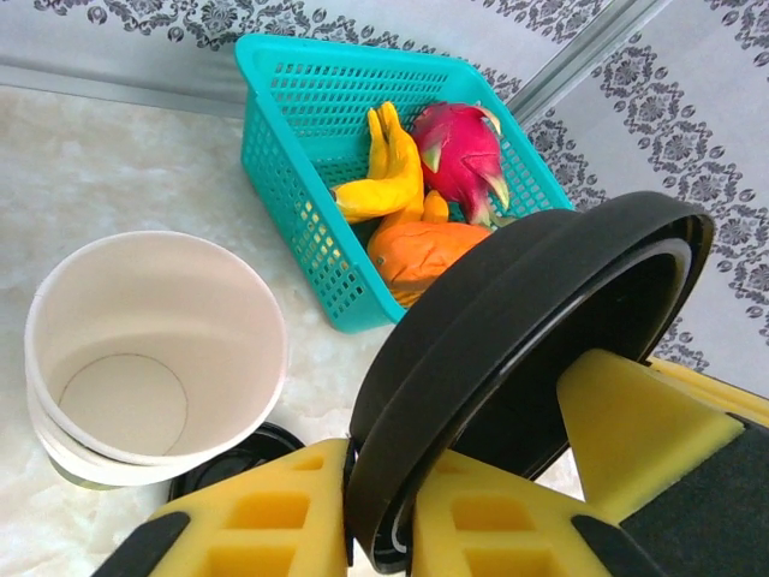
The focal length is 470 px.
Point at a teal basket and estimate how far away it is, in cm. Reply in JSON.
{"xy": [314, 89], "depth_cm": 43.3}
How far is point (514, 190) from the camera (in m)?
0.578
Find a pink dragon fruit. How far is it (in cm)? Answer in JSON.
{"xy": [460, 153], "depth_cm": 50.9}
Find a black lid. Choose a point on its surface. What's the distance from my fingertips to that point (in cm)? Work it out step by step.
Where the fingertips would meet: pixel (380, 465), depth ≈ 9.4 cm
Black lid: pixel (270, 441), depth ≈ 30.2 cm
Forward = object depth − fingertip depth = 30.2 − 9.4 = 20.8 cm
Right of the fingertips ≈ -6.8 cm
Down from the fingertips ≈ 6.1 cm
Straight-line distance = √(forward² + right² + down²) = √(20.8² + (-6.8)² + 6.1²) = 22.7 cm
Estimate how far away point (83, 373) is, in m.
0.237
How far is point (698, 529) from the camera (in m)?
0.086
